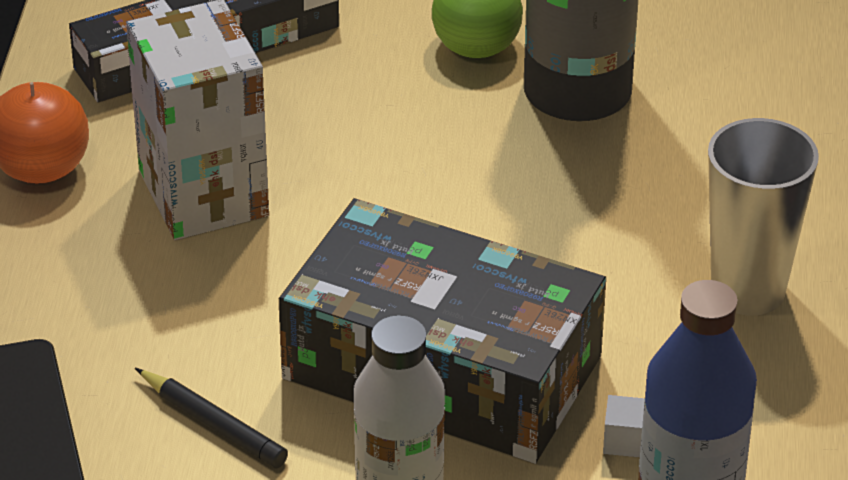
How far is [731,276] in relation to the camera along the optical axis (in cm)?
173.6

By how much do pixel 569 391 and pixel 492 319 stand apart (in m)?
0.071

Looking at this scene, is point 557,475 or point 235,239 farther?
point 235,239

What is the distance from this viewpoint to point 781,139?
1724 millimetres

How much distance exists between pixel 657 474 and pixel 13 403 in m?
0.405

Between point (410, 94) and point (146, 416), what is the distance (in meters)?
0.353

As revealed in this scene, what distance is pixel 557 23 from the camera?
72.89 inches

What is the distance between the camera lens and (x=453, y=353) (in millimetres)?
1630

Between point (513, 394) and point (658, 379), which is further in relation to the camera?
point (513, 394)

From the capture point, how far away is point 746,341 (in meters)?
1.738

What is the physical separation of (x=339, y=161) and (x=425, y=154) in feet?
0.192

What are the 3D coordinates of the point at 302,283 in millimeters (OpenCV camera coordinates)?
(-74, 26, 1675)

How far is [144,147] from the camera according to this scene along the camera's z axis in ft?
5.980

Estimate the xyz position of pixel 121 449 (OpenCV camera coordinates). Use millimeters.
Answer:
(-182, 126, 1666)

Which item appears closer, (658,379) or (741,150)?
(658,379)

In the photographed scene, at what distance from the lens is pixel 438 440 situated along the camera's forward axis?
1571mm

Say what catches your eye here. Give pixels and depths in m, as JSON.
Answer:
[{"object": "bottle", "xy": [699, 394], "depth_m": 1.497}, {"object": "block", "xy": [623, 426], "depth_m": 1.647}]

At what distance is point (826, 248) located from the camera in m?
1.804
